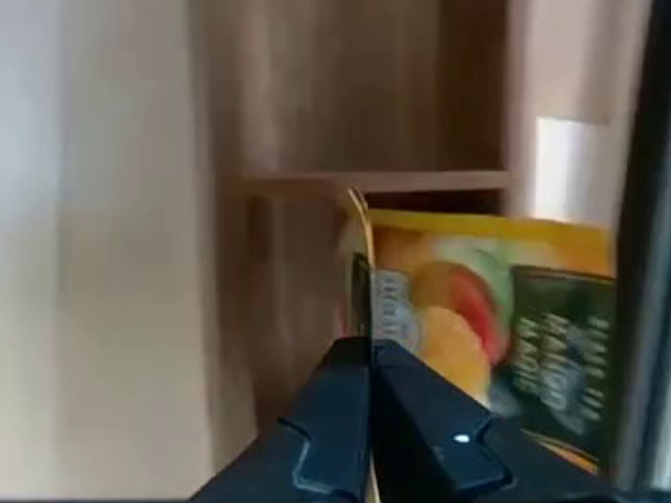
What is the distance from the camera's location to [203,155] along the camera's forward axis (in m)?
0.178

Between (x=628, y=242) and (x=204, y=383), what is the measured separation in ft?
0.497

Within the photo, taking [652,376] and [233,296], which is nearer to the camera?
[233,296]

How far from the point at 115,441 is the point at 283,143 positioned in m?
0.103

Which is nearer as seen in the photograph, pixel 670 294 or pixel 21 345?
pixel 21 345

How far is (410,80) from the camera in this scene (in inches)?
7.46

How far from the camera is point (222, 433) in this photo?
0.194 m

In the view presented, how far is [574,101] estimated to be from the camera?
0.691 ft

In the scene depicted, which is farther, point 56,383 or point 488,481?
point 56,383

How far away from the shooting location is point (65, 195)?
6.72 inches

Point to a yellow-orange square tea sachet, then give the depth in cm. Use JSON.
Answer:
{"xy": [475, 338], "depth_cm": 14.2}

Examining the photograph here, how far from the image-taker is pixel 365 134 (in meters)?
0.187

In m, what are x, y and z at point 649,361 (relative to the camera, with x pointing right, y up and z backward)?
(0.110, -0.038, -0.218)

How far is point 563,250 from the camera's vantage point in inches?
5.24

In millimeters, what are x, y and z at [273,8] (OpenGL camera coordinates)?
(-18, 68, -175)

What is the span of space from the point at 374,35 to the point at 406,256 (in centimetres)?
7.4

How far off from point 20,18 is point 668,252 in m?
0.212

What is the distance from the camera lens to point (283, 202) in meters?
0.186
